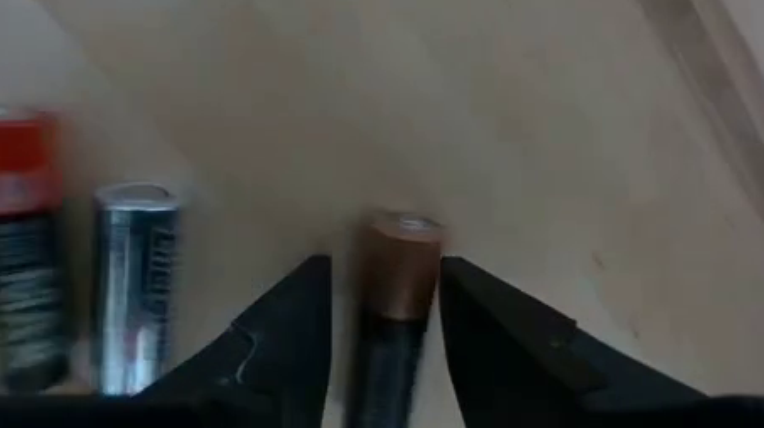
Camera-to-copper-topped black battery at column 390, row 315 range? A rough figure will do.
Close to 10 cm.
